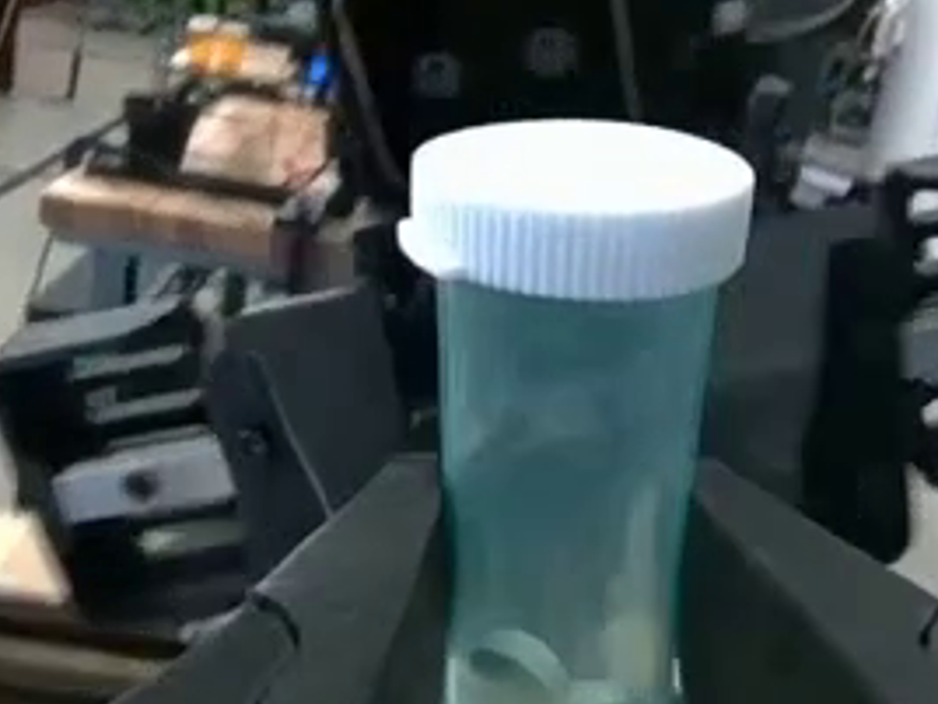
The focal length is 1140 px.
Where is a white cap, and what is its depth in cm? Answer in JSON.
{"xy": [572, 208], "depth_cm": 8.6}
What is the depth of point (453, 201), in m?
0.09
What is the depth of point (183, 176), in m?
1.75
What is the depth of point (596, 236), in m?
0.09
